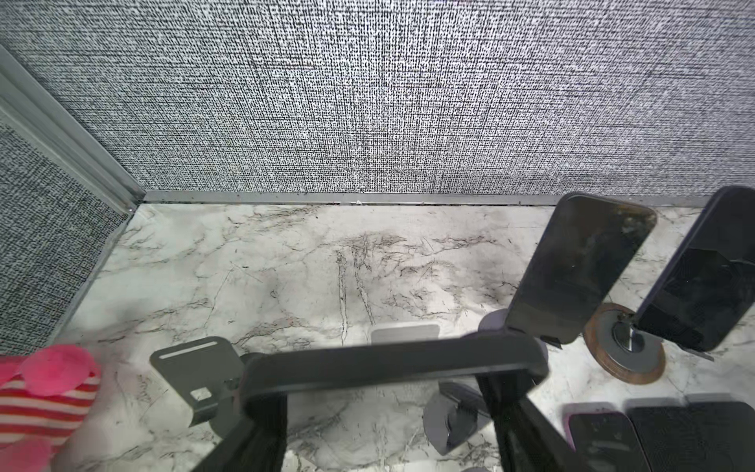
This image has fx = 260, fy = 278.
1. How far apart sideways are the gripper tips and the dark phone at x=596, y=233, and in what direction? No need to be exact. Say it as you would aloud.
right seventeen centimetres
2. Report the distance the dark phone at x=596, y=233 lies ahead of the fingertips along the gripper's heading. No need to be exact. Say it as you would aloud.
thirteen centimetres
